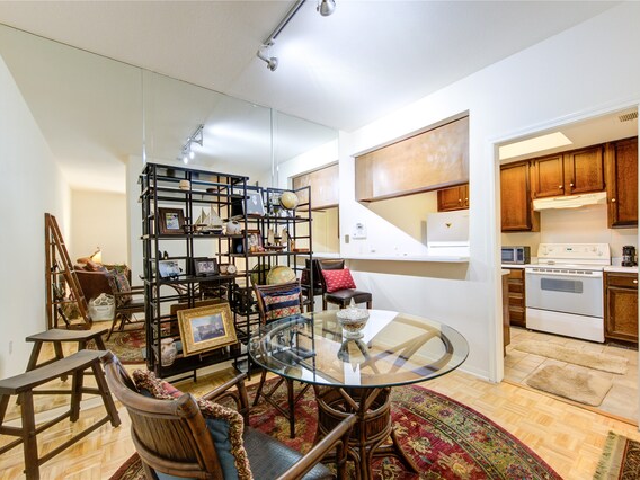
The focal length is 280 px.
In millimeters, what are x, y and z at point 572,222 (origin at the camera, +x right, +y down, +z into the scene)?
(3619, -249, 3976)

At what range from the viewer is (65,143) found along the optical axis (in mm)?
2980

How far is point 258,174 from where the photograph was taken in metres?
3.47

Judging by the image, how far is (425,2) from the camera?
182 cm

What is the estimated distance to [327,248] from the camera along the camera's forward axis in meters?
4.58

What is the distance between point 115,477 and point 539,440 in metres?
2.50

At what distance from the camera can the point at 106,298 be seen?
3.70 meters

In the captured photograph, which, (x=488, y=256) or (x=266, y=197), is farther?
(x=266, y=197)

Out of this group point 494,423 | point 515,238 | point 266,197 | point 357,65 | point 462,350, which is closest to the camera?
point 462,350

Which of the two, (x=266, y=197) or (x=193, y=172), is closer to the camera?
(x=193, y=172)

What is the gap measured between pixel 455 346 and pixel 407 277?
1698mm

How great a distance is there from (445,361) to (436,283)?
65.4 inches

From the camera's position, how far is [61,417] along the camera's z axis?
1.89m

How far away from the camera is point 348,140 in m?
4.00

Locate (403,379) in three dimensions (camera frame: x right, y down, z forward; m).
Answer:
(0.38, 0.62, 1.26)

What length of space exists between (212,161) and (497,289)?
10.7 ft

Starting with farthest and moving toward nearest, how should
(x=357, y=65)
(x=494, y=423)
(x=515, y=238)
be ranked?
(x=515, y=238)
(x=357, y=65)
(x=494, y=423)

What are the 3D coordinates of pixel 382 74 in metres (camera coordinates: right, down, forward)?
(0.59, -1.54, 2.61)

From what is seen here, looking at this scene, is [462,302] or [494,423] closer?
[494,423]

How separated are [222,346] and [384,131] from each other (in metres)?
3.01

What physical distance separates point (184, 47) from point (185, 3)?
0.49 metres

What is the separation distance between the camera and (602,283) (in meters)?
3.25

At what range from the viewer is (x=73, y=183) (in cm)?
341
